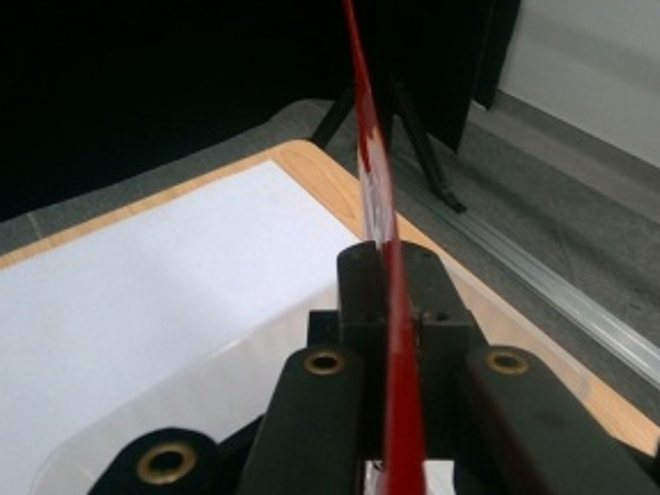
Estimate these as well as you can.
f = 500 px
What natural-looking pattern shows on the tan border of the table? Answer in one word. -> Woodgrain
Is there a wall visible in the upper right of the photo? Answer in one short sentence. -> Yes, a pale wall is visible there.
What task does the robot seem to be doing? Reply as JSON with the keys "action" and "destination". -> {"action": "holding a thin, flat item in the gripper", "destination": "possibly the translucent container below"}
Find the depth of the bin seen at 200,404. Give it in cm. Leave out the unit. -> 25.3
